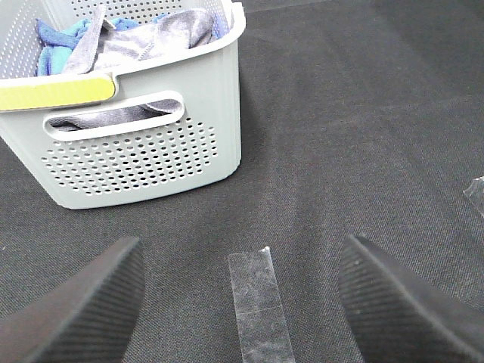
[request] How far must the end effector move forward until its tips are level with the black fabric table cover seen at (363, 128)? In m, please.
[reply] For the fingertips to be even with the black fabric table cover seen at (363, 128), the arm must advance 0.381 m.
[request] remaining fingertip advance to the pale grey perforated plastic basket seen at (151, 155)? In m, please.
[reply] Measured along the approach axis, the fingertips are short of the pale grey perforated plastic basket seen at (151, 155) by 0.256 m.
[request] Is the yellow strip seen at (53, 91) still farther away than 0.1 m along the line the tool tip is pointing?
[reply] yes
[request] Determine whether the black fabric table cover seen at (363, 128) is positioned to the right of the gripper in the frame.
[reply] yes
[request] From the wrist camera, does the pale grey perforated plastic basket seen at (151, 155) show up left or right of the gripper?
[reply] Relative to my fingers, the pale grey perforated plastic basket seen at (151, 155) is on my left.
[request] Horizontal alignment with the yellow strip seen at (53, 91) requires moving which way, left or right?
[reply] The side of the gripper that the yellow strip seen at (53, 91) is on is the left.
